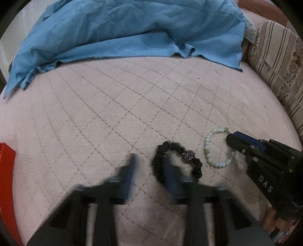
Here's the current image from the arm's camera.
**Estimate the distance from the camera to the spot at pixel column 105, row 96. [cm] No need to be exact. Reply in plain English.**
The spot at pixel column 105, row 96 sits 17 cm from the camera.

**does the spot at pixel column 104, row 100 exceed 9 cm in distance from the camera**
Yes

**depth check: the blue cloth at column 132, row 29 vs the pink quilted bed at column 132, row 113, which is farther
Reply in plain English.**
Seen from the camera, of the blue cloth at column 132, row 29 and the pink quilted bed at column 132, row 113 the further one is the blue cloth.

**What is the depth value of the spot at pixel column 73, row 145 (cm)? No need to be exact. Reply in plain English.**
The spot at pixel column 73, row 145 sits 12 cm from the camera.

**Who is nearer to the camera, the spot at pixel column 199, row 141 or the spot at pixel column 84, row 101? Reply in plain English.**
Of the spot at pixel column 199, row 141 and the spot at pixel column 84, row 101, the one in front from the camera's view is the spot at pixel column 199, row 141.

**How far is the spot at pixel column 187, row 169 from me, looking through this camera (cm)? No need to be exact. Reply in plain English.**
The camera sees the spot at pixel column 187, row 169 at a depth of 12 cm.

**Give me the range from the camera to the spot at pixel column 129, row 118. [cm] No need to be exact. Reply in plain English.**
Seen from the camera, the spot at pixel column 129, row 118 lies at a depth of 15 cm.

